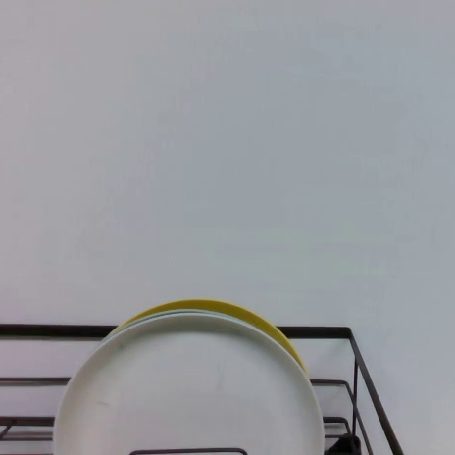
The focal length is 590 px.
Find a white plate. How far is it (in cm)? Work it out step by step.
Position in the image: (193, 380)
Opposite edges: (69, 383), (310, 383)
Span in pixels = 310 - 69 = 241 px
Physical span ≈ 16.2 cm
Distance from the camera = focal length · physical span / span in pixels = 590 · 16.2 / 241 = 39.7 cm
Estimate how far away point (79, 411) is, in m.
0.406
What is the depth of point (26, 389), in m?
0.559
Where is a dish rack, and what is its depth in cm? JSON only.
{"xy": [6, 434], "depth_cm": 53.6}
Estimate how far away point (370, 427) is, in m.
0.576
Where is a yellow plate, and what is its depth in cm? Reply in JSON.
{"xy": [237, 312], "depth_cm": 44.6}
